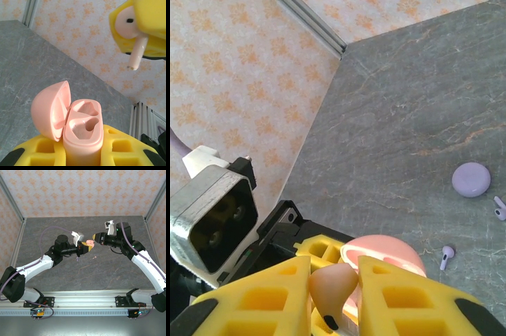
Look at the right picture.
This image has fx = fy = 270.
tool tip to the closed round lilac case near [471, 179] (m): 0.332
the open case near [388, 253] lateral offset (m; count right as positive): 0.026
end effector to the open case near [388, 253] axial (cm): 3.4
